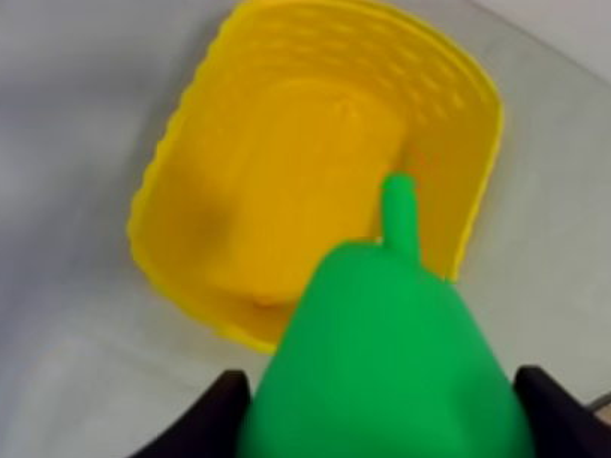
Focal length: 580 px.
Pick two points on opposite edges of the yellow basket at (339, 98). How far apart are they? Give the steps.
Physical size ≈ 18.9 cm
Edge pixels: (180, 107), (463, 248)
Size in the image = √((463 - 180)² + (248 - 107)²) = 316 px
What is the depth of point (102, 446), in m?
0.394
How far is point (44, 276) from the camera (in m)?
0.396
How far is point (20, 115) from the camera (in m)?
0.399
